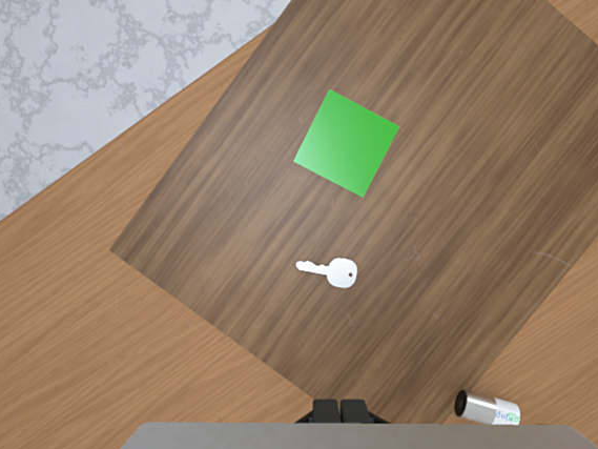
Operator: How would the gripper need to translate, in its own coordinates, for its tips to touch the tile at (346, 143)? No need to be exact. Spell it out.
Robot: Right by twenty-two millimetres, up by one hundred thirty millimetres, forward by two hundred sixty-one millimetres.
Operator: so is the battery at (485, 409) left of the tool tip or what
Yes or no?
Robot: No.
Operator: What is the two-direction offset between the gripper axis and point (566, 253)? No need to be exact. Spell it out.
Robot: Right by two hundred twenty-two millimetres, up by thirty-four millimetres.
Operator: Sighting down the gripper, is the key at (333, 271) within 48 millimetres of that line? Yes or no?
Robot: Yes.
